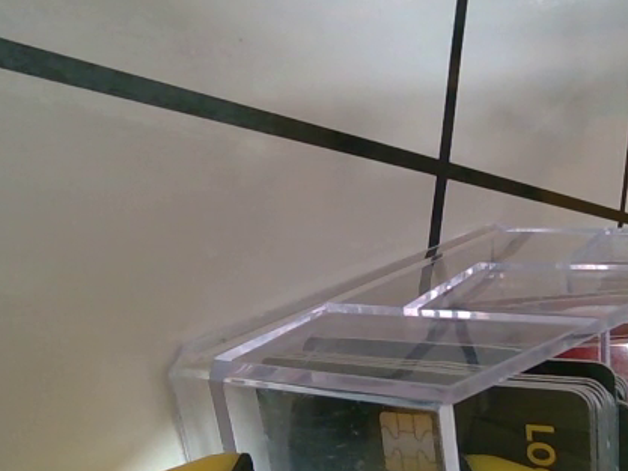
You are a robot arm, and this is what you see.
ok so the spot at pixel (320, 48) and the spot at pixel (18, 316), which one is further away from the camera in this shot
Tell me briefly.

The farther one is the spot at pixel (320, 48).

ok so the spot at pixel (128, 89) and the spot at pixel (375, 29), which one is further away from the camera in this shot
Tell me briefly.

The farther one is the spot at pixel (375, 29).

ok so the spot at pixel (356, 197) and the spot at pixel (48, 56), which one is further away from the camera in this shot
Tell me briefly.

The farther one is the spot at pixel (356, 197).

